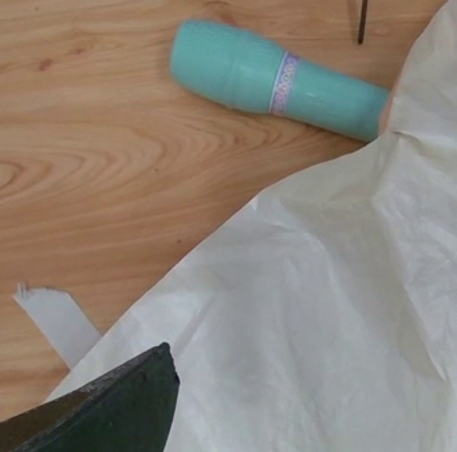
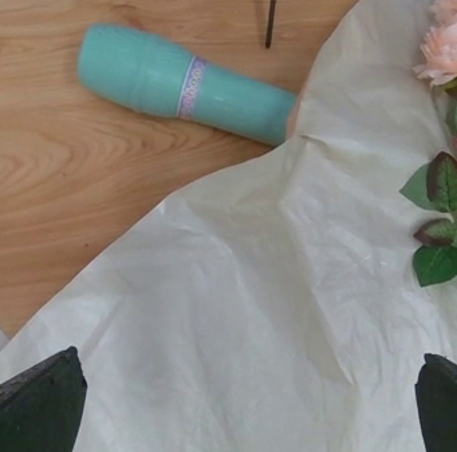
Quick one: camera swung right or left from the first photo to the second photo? Right.
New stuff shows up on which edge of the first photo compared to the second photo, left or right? Left.
